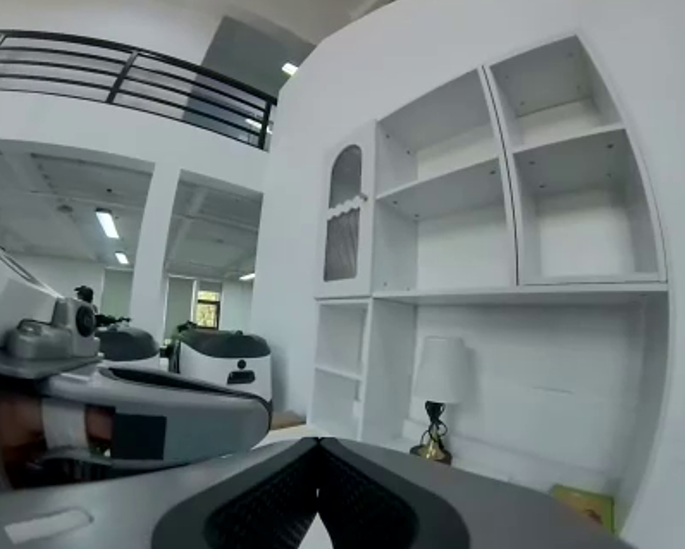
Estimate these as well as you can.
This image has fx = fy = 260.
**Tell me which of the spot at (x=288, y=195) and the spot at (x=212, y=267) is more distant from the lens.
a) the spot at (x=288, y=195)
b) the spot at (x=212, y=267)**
b) the spot at (x=212, y=267)

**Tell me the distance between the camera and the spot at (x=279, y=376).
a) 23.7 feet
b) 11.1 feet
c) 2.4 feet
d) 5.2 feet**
d) 5.2 feet

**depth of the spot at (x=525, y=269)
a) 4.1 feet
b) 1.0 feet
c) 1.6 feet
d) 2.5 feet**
c) 1.6 feet

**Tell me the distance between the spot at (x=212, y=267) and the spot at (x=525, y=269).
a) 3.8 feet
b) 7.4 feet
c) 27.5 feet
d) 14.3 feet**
d) 14.3 feet

